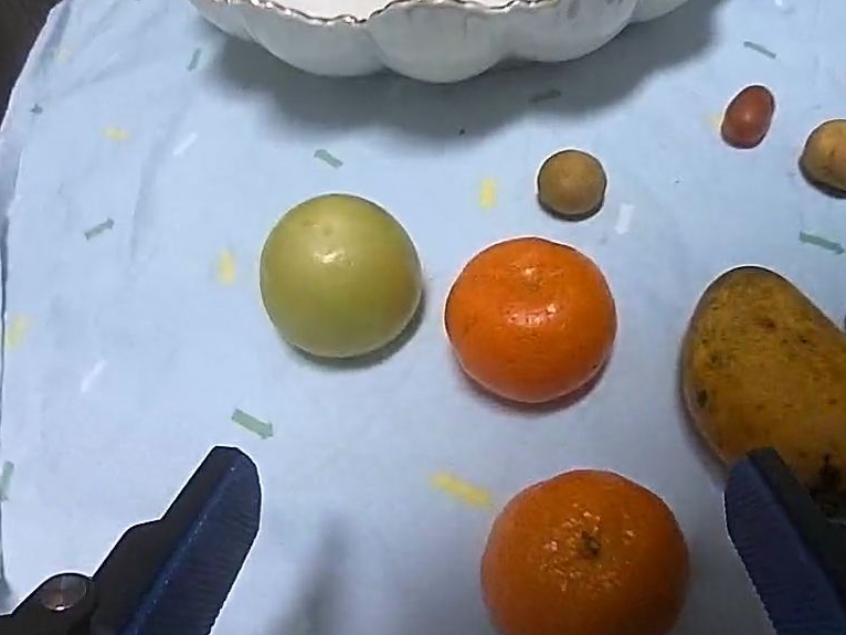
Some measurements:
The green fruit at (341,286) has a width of 2 inches.
